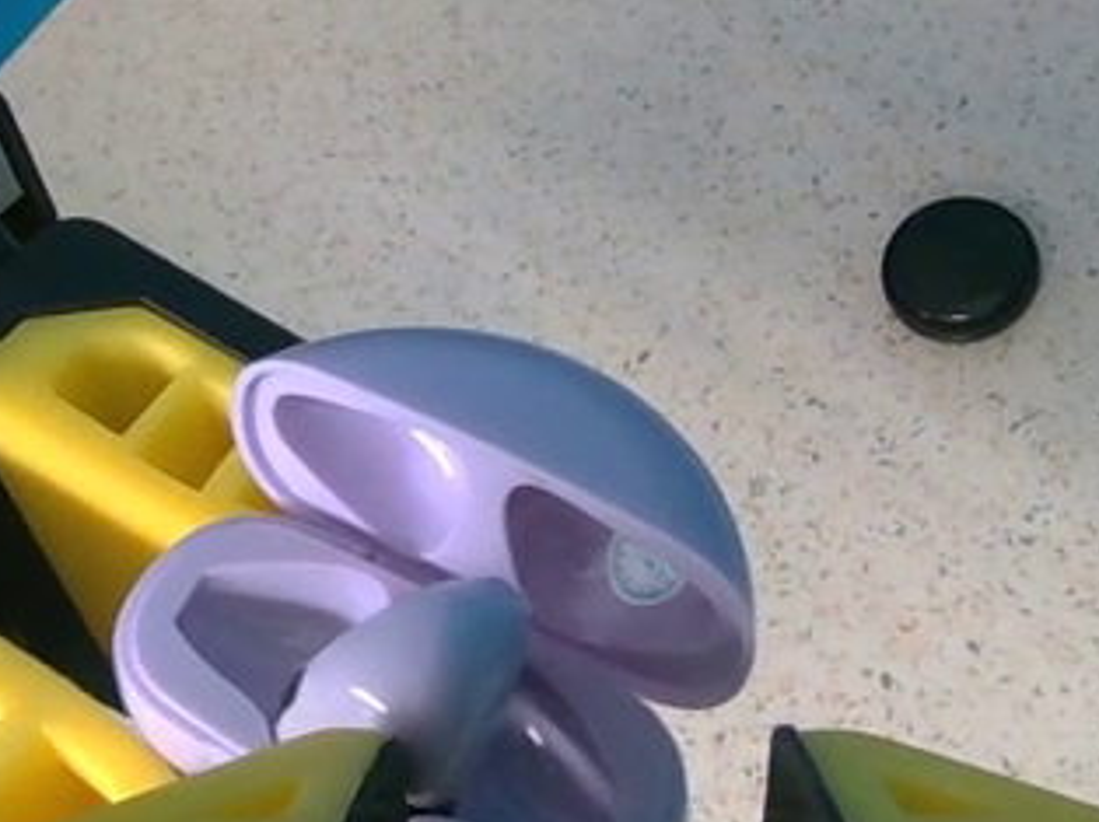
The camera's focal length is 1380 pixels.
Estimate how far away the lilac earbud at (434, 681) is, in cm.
10.3
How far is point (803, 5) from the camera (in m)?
0.521
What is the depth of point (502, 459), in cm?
10.4
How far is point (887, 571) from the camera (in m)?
0.410
